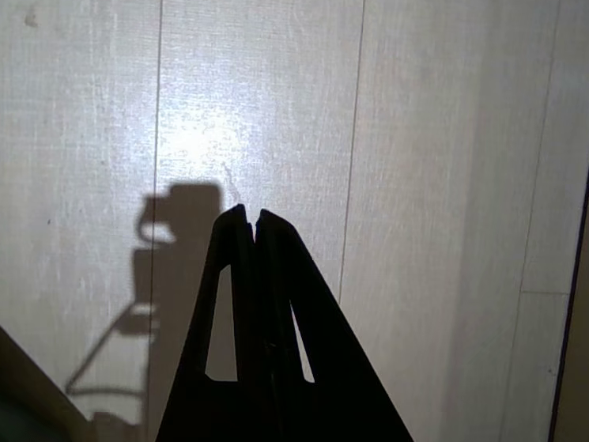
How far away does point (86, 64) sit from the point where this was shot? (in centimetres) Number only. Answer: 47.5
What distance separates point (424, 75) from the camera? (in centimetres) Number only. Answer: 54.3
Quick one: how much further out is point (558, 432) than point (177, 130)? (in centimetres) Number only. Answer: 12.4
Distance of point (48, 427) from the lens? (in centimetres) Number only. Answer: 47.9
